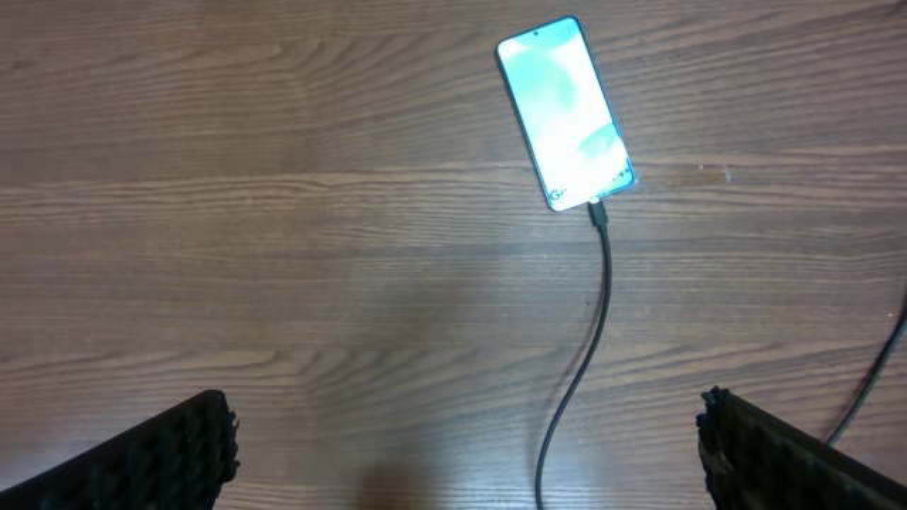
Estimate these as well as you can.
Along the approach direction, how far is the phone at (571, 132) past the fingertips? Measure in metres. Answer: It's 0.328 m.
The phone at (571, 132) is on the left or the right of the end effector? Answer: My answer: right.
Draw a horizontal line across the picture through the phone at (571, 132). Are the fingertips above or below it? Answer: In the picture, the fingertips are below the phone at (571, 132).
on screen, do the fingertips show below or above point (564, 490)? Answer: The fingertips appear above point (564, 490) in the camera image.
